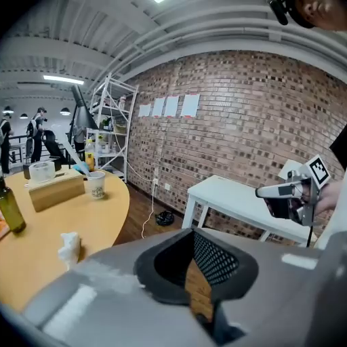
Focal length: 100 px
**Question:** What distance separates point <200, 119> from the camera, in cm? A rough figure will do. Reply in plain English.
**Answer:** Point <200, 119> has a depth from the camera of 110 cm.

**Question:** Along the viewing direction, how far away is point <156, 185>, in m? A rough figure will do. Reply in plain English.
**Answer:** The distance from the camera to point <156, 185> is 1.67 m.

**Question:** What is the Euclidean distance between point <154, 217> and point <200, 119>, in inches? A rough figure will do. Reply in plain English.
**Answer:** The Euclidean distance from point <154, 217> to point <200, 119> measures 55 in.

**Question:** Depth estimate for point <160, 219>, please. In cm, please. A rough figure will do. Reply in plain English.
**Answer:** Point <160, 219> lies at roughly 126 cm from the camera.

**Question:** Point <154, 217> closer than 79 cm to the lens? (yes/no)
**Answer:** no

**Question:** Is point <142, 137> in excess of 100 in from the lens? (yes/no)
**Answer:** no

